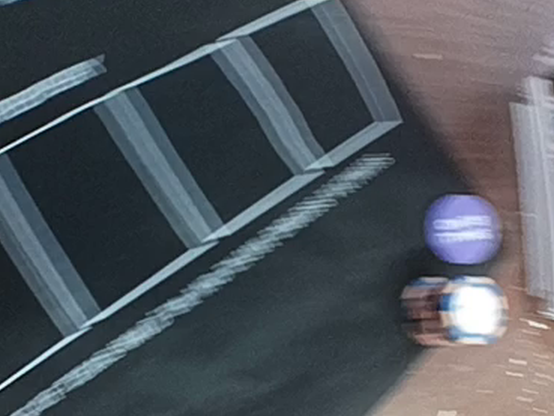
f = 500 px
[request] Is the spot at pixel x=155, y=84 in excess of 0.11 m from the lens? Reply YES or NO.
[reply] YES.
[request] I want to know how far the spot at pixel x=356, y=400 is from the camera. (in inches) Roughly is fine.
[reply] 10 in.
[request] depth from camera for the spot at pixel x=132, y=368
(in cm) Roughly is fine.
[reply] 22 cm.
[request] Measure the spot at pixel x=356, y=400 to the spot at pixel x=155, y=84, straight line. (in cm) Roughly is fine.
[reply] 21 cm.
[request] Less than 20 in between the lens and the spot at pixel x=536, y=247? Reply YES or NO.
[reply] YES.
